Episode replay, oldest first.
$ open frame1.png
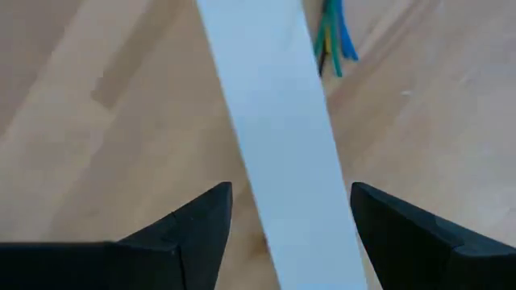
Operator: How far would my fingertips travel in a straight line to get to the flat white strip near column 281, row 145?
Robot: Approximately 0.041m.
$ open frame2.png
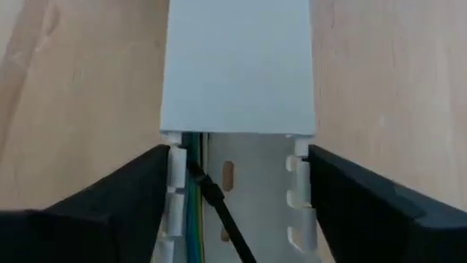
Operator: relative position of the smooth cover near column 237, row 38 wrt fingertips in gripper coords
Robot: 0.001m to the right; 0.043m up; 0.002m forward.
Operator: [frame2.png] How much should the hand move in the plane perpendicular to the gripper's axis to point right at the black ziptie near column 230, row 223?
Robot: 0.002m to the right; 0.035m down.
